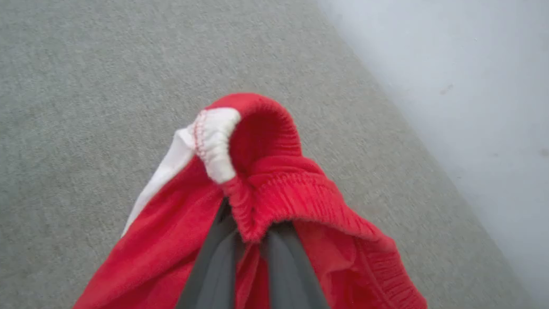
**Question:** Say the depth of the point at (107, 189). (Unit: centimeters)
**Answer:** 17.2 cm.

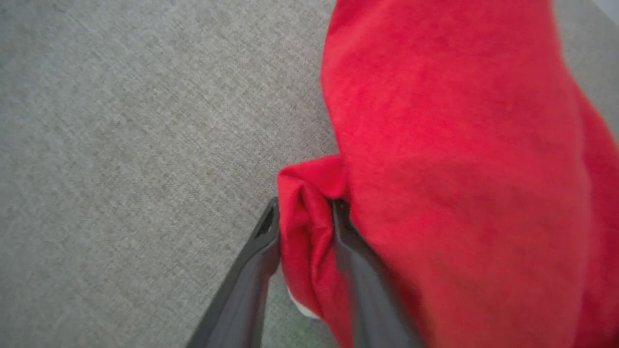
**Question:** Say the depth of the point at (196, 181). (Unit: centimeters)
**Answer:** 10.2 cm.

